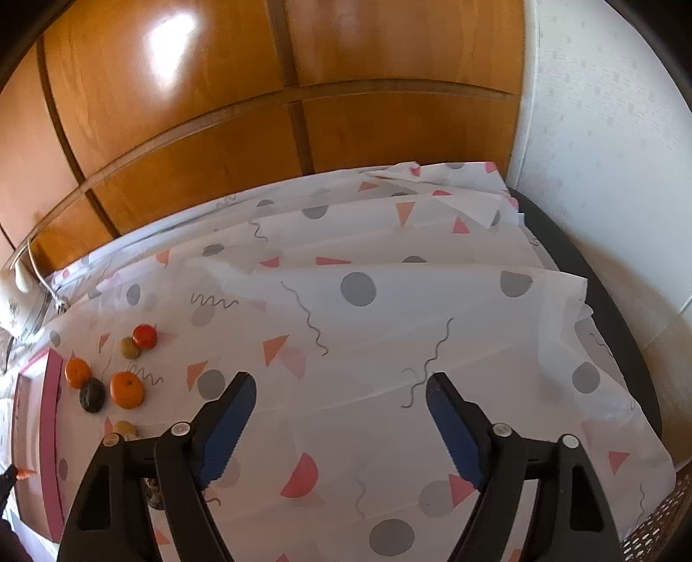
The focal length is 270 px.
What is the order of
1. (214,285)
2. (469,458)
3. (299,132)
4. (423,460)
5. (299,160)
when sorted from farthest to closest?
(299,160) → (299,132) → (214,285) → (423,460) → (469,458)

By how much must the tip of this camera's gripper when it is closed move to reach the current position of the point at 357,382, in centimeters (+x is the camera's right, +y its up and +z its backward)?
(1.2, -2.7, -7.3)

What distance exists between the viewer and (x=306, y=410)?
0.194 meters

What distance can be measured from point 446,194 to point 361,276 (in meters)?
0.176

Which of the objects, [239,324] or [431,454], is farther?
[239,324]

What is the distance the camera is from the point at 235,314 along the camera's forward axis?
0.260 metres

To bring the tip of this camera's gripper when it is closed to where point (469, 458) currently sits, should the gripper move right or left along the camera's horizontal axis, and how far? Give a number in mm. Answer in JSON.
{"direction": "right", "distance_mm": 39}

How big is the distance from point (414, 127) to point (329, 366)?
0.360 meters

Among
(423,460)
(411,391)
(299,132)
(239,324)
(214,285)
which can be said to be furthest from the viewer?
(299,132)

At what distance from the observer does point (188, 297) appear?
0.281 m

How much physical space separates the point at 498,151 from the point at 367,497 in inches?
21.27

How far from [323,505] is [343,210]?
28.5cm

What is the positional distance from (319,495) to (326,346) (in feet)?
0.404

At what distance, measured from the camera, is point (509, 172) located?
404 mm

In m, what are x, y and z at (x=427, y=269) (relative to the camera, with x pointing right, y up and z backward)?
(0.070, 0.026, -0.206)

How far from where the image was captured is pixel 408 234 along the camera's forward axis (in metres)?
0.289

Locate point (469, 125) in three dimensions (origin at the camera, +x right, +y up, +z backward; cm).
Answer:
(21.2, 29.0, -32.8)

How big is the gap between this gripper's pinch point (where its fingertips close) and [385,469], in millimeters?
93

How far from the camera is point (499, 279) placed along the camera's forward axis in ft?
0.610

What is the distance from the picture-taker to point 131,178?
29.3 cm

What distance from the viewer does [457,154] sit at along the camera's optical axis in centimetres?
37.0

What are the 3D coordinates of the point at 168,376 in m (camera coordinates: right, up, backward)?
(-0.174, -0.076, -0.221)

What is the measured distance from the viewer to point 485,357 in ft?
0.644

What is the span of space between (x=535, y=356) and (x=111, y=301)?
1.694 feet

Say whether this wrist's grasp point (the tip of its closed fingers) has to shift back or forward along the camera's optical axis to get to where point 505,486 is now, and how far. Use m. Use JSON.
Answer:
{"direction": "back", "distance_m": 0.084}

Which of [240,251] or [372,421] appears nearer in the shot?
[372,421]

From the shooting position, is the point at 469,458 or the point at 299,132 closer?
the point at 469,458
